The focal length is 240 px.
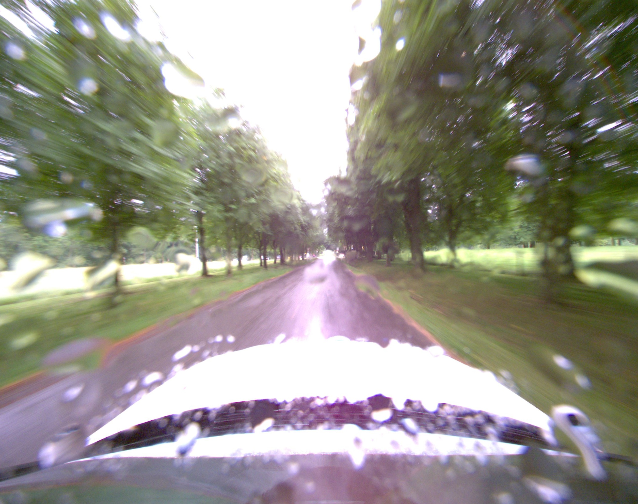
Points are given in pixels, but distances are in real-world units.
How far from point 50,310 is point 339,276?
13.3 meters

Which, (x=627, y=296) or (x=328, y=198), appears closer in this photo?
(x=627, y=296)

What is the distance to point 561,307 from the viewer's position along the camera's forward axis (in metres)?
6.22

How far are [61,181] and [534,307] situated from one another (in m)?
15.2

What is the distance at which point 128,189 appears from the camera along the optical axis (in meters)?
9.08

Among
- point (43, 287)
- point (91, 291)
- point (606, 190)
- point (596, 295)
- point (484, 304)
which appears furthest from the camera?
point (43, 287)

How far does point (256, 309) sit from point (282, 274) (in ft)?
43.8

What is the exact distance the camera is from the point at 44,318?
763 centimetres

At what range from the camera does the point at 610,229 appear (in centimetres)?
1201

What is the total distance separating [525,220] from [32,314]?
2451 cm

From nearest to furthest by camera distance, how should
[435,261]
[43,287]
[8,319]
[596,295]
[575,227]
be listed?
[596,295]
[8,319]
[575,227]
[43,287]
[435,261]

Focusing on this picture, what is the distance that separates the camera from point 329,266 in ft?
89.1

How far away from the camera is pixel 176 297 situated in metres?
10.3

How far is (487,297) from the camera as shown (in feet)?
26.0

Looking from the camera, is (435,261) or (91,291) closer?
(91,291)

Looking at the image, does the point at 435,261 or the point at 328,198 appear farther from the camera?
the point at 435,261

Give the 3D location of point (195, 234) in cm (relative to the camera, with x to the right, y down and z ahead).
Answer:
(-1325, -164, 2478)

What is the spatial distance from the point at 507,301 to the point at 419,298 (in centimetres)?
302

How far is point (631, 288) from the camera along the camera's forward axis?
860 cm

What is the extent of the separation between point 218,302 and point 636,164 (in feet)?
55.8

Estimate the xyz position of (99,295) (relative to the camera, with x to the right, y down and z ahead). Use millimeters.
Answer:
(-12788, 2505, 13598)

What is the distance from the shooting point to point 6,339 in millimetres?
5357

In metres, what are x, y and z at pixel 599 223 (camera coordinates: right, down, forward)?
(14.32, -1.40, 12.39)
